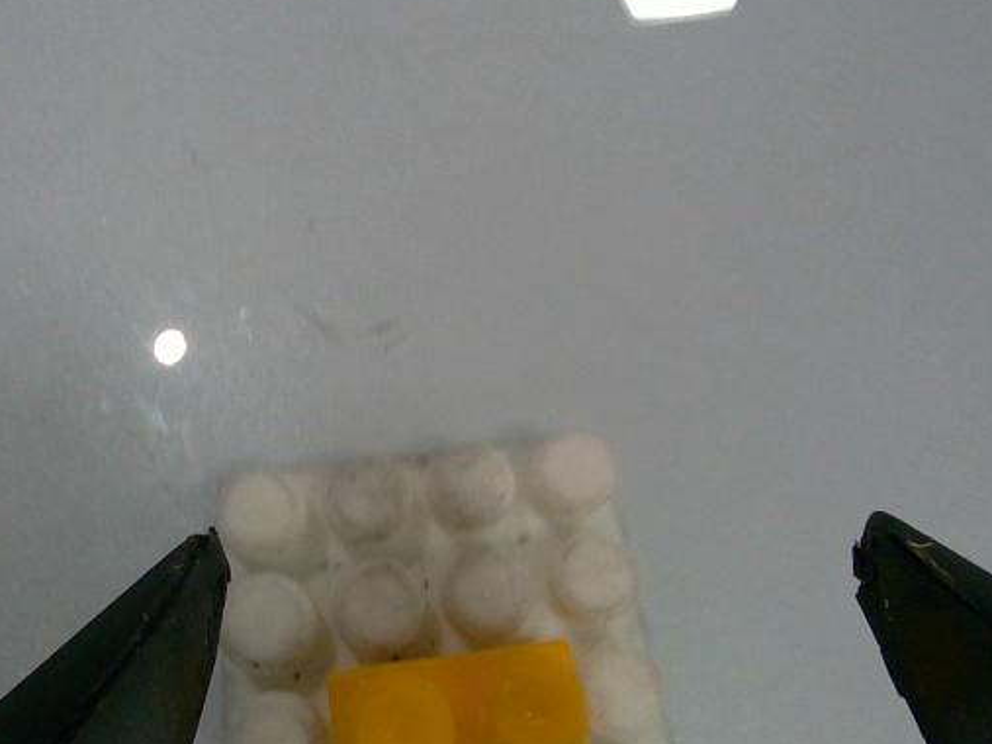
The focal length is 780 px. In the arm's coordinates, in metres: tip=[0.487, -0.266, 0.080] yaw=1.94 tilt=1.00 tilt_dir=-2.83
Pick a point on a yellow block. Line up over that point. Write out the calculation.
Yellow block: pixel (486, 717)
Spot straight below the gripper: (429, 643)
Offset right in the image ≈ 0.010 m
Offset up in the image ≈ -0.019 m
Image right, in the arm's axes = (cos(yaw), sin(yaw)) = (cos(1.94), sin(1.94)) = (-0.361, 0.933)
Image up, in the arm's axes = (-sin(yaw), cos(yaw)) = (-0.933, -0.361)
Move = offset right · image right + offset up · image up = 0.010 · (-0.361, 0.933) + (-0.019) · (-0.933, -0.361) = (0.014, 0.016) m
Goal = tip + move = (0.487, -0.266) + (0.014, 0.016) = (0.501, -0.250) m
Distance to move = √(0.014² + 0.016²) = 0.021 m
Lined up already (within 0.02 m)? 0.021 ≥ 0.02, so no
